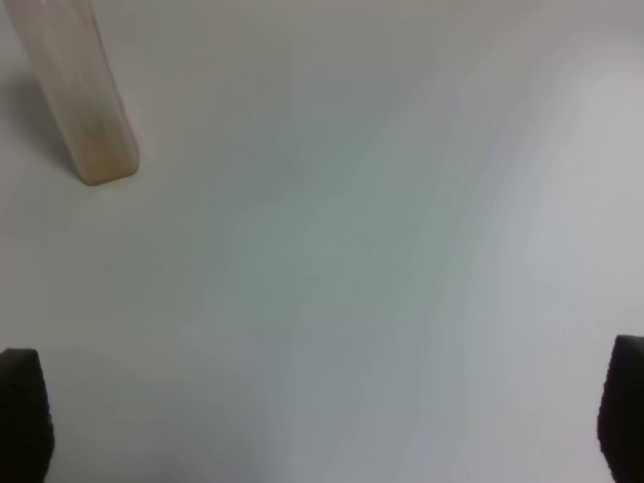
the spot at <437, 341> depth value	37.0 cm
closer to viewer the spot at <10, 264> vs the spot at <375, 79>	The spot at <10, 264>
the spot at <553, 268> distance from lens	40.1 cm
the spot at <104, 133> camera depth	42.6 cm
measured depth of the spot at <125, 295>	38.7 cm
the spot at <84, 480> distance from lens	32.2 cm
